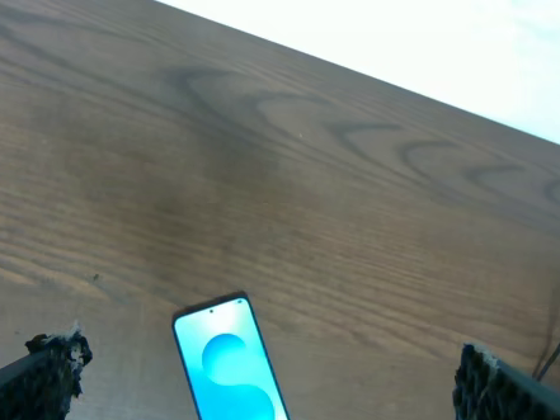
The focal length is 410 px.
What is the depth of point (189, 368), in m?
0.364
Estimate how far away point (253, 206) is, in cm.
44.2
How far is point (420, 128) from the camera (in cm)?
55.5
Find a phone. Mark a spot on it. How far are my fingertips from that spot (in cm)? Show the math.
Where the fingertips would meet: at (266, 374), depth: about 9.5 cm
Phone: at (244, 418), depth: about 36.2 cm
Ahead = object depth - fingertip depth = 36.2 - 9.5 = 26.7 cm
Right of the fingertips: about -2.3 cm
Down from the fingertips: about 13.3 cm
Straight-line distance = sqrt(ahead^2 + right^2 + down^2) = sqrt(26.7^2 + (-2.3)^2 + 13.3^2) = 29.9 cm
